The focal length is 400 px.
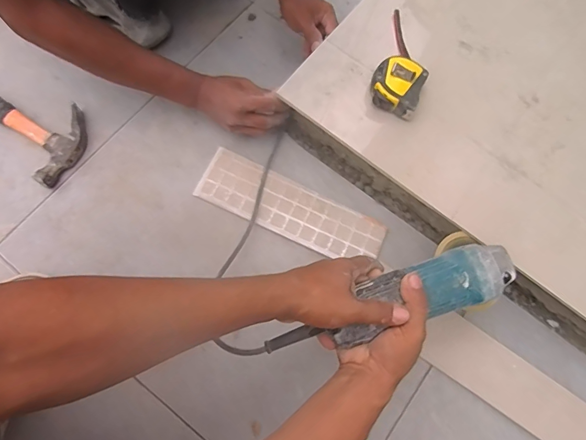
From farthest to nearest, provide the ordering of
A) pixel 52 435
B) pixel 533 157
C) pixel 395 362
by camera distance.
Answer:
pixel 533 157, pixel 52 435, pixel 395 362

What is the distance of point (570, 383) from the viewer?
0.576m

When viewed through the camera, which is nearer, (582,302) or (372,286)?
(372,286)

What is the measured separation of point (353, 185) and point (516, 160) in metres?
0.231

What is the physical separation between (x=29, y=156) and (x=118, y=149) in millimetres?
134

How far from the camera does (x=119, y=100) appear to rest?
25.84 inches

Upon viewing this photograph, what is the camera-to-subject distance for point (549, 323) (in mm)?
587

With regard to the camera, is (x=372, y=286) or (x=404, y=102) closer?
(x=372, y=286)

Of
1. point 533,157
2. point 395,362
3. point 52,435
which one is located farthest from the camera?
point 533,157

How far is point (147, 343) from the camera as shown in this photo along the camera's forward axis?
11.20 inches

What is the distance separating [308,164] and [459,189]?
231 millimetres

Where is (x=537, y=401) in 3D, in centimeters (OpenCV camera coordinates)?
(33.0, 24.6, 55.2)

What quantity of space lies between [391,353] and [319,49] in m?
0.434

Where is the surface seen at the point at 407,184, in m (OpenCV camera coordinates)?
(0.158, -0.048, 0.554)

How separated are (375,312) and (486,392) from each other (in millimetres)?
286

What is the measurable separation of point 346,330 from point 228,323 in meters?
0.131

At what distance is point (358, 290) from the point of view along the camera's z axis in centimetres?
42.8

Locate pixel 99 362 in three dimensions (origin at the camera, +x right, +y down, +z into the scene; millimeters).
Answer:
(-130, 96, 265)

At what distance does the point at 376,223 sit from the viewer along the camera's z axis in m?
0.620

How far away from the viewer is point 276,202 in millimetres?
619

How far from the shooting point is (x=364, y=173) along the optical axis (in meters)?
0.638

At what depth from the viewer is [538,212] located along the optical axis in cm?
55.0
